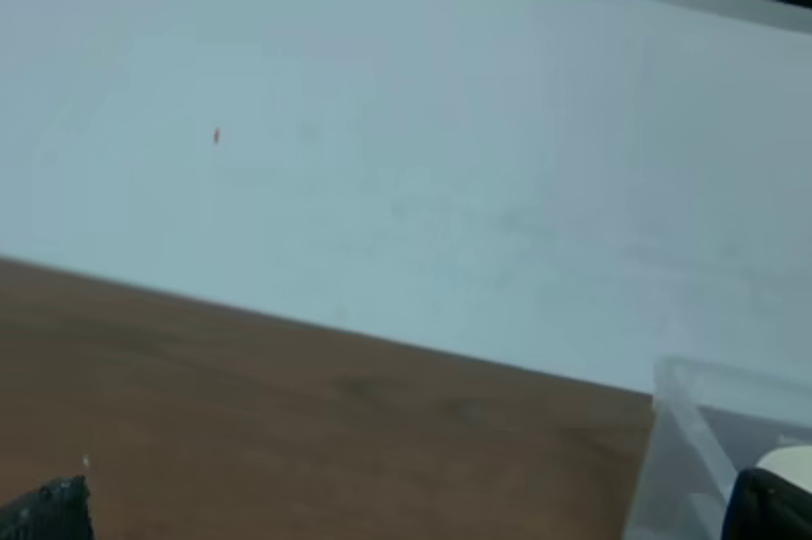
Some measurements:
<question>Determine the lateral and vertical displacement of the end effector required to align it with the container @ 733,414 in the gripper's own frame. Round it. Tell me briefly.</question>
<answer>Move the gripper 22 cm right and 20 cm down.</answer>
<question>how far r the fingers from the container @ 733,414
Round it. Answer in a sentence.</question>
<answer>The gap between the jaw tips and the container @ 733,414 is about 41 cm.</answer>
